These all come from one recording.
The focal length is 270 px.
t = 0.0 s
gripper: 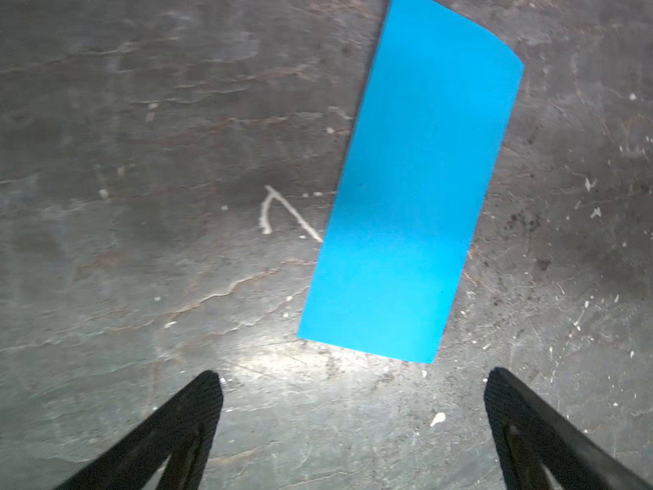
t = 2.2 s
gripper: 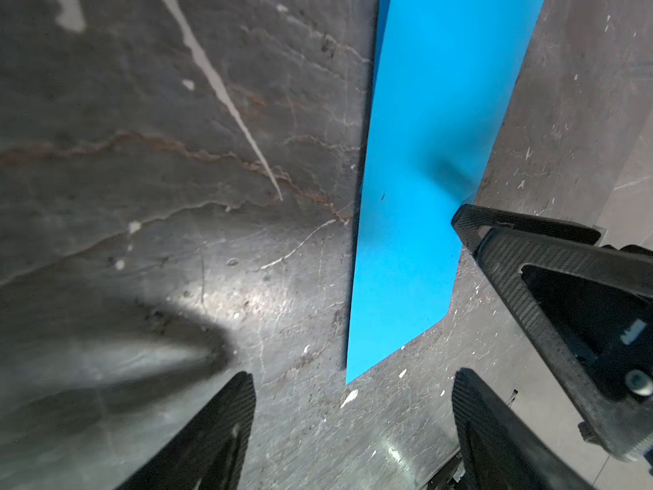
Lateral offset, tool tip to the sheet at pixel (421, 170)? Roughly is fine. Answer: Right 3 centimetres.
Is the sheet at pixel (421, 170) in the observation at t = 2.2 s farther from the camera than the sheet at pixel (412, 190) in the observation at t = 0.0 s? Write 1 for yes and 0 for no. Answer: 0
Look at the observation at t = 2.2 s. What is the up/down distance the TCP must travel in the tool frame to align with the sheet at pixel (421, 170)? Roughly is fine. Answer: Up 5 centimetres.
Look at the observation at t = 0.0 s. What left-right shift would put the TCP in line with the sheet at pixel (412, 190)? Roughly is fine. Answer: Right 4 centimetres.
